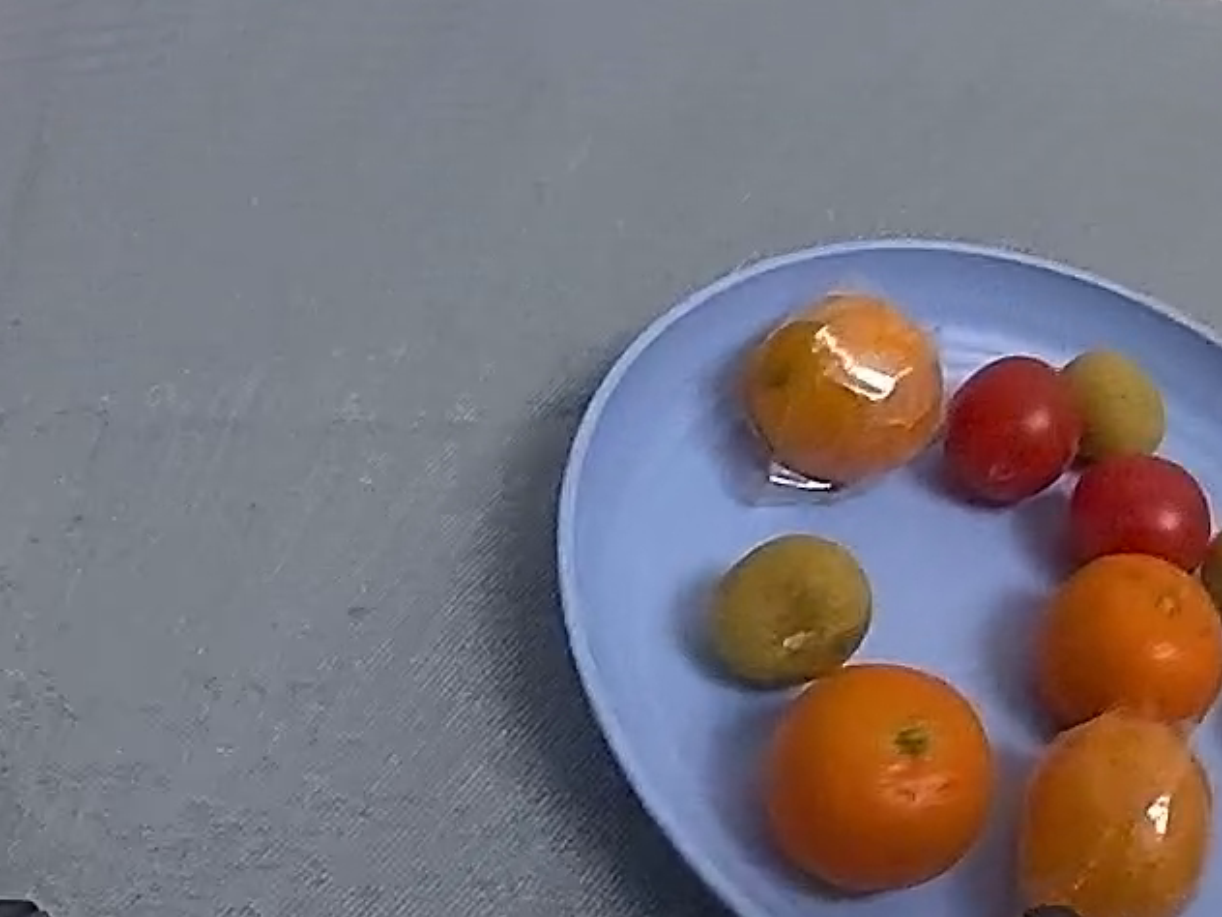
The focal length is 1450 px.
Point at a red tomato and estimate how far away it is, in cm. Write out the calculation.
Pixel: (1016, 424)
Edges: (1013, 356), (1013, 502)
Apparent size = 502 - 356 = 146 px
True size ≈ 3.1 cm
Depth = focal length × true size / apparent size = 1450 × 3.1 / 146 = 30.8 cm
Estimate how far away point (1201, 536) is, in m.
0.278
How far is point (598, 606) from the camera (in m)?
0.258
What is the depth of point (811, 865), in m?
0.233
